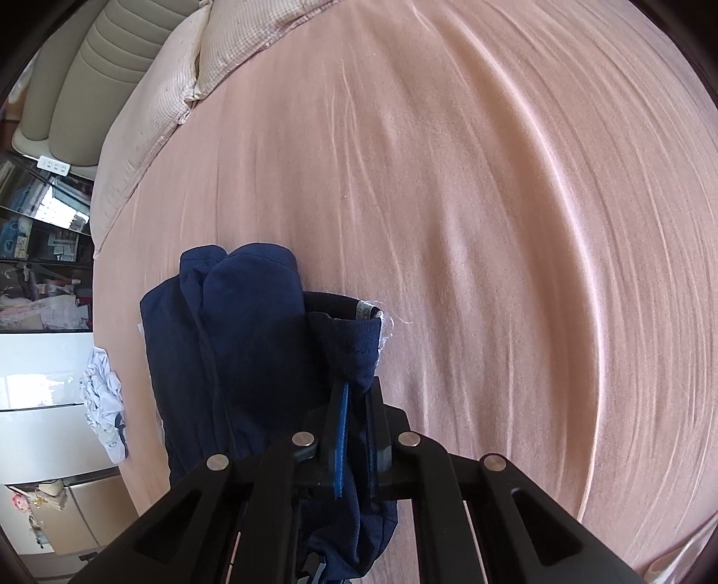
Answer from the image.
(1) What's the camera's distance to the spot at (214, 345)? I need it in centimetres. Format: JSON
Solution: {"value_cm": 18.7}
(2) Tell me the distance between the spot at (486, 220) and the spot at (142, 383). I need it in centimetres. Format: JSON
Solution: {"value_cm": 49.1}
(3) What's the straight distance from the spot at (242, 252) over to the spot at (337, 245)? I need it in centimetres. Format: JSON
Solution: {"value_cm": 7.1}
(4) I'd like the distance from the camera to the spot at (486, 220). I need it in centimetres. Format: JSON
Solution: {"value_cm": 12.3}
(5) the depth at the spot at (242, 252)? I need it in centimetres. Format: JSON
Solution: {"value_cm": 17.9}
(6) please estimate depth for the spot at (435, 309)
I need it in centimetres. Format: JSON
Solution: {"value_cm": 13.6}
(7) Seen from the camera, which is farther off, the spot at (465, 232) or the spot at (142, 383)? Format: JSON
Solution: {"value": "spot at (142, 383)"}
(8) Does the spot at (337, 245) sit beyond the 7 centimetres mark from the camera? Format: JSON
Solution: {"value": true}
